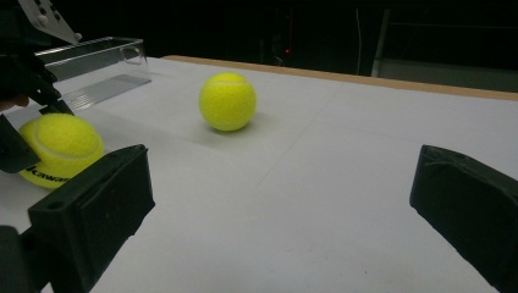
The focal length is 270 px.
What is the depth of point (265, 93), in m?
0.410
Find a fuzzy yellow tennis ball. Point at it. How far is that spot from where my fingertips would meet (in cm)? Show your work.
Where the fingertips would meet: pixel (279, 161), depth ≈ 11.2 cm
Fuzzy yellow tennis ball: pixel (227, 101), depth ≈ 27.8 cm
Ahead = object depth - fingertip depth = 27.8 - 11.2 = 16.6 cm
Right of the fingertips ≈ -4.1 cm
Down from the fingertips ≈ -5.3 cm
Straight-line distance = √(ahead² + right² + down²) = √(16.6² + (-4.1)² + (-5.3)²) = 17.9 cm
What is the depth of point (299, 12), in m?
1.708
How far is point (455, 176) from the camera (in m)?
0.073
